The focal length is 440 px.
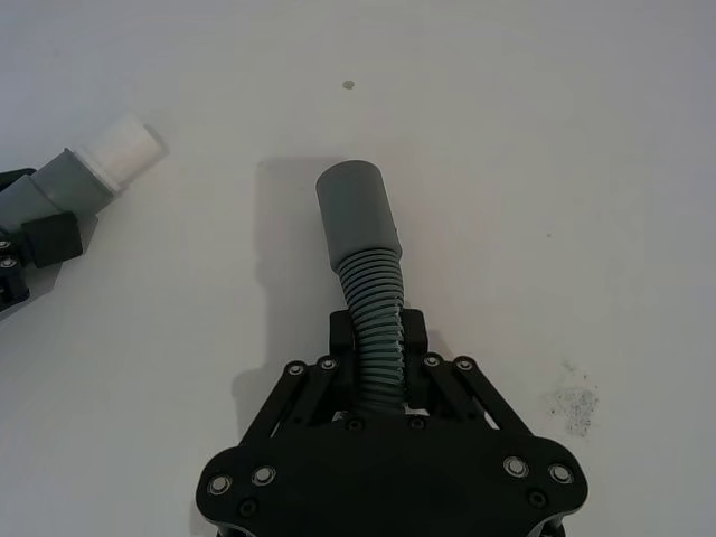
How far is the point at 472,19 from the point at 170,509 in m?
0.226

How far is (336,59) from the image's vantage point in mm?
191

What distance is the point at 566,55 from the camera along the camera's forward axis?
7.45 inches

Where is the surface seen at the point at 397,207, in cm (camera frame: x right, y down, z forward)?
(1.4, -2.3, 16.8)

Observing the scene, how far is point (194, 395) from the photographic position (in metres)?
0.148

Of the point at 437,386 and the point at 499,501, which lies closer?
the point at 499,501

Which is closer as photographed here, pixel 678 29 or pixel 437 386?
pixel 437 386

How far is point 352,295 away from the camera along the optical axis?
15.4 cm

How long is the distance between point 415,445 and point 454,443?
10mm

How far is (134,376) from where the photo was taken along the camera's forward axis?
0.150m

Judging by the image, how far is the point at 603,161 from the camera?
17.3cm

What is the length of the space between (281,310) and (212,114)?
9.1 cm

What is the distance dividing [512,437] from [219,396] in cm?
9.4

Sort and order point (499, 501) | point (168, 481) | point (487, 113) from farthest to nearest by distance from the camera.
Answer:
point (487, 113) → point (168, 481) → point (499, 501)

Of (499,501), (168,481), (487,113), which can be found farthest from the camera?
(487,113)

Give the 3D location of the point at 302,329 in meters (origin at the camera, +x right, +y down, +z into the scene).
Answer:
(-0.020, 0.021, 0.154)

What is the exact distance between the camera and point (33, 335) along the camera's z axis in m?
0.155

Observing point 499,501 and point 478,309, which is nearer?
point 499,501

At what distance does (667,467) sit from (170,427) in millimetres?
161

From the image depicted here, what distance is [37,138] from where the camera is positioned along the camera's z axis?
0.597 feet

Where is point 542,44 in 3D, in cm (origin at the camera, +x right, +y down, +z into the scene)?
(8.0, -9.9, 19.2)

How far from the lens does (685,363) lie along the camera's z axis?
0.148 metres

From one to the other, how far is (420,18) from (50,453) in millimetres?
223
